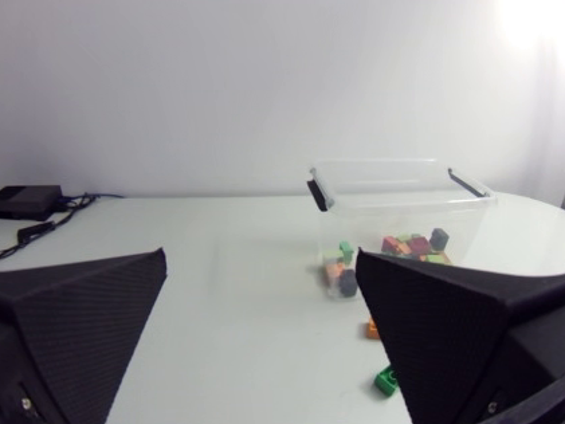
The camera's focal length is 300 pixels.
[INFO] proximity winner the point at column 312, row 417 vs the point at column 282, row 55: The point at column 312, row 417.
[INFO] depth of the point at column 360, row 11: 61.1 centimeters.
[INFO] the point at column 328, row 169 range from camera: 51.7 centimeters.
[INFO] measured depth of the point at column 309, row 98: 70.8 centimeters.
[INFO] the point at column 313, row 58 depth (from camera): 66.0 centimeters.
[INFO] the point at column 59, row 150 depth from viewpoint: 67.6 centimeters.
